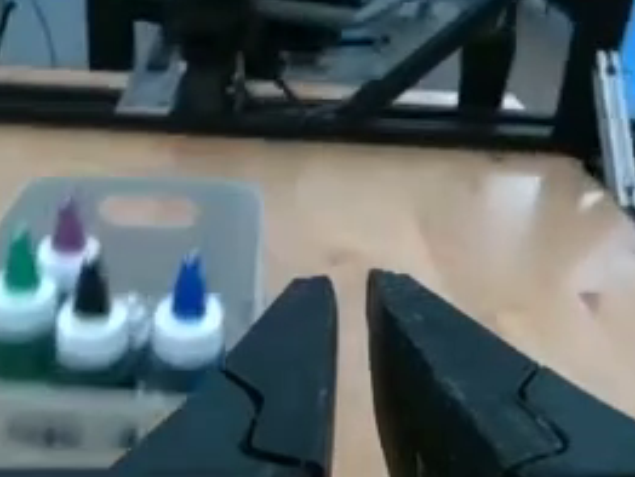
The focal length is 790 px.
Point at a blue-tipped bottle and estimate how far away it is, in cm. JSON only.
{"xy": [192, 318], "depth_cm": 31.0}
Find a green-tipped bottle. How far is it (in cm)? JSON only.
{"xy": [25, 296], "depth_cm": 31.3}
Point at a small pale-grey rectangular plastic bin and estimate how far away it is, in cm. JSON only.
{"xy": [8, 424], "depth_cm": 29.3}
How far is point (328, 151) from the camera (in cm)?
73.9
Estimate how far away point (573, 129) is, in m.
0.765
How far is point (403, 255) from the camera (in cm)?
56.6
